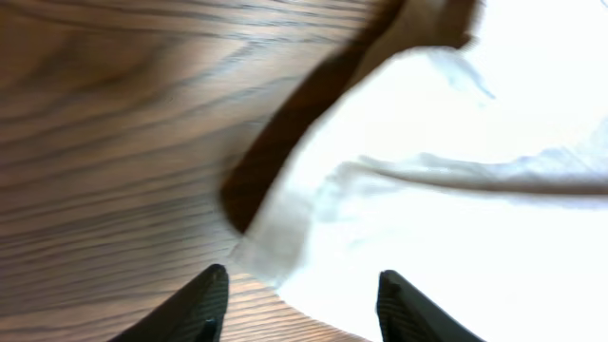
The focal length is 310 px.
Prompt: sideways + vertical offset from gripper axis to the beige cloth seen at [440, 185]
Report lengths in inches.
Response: right 3.6, down 1.0

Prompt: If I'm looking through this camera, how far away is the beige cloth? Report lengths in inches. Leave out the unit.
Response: 8.0

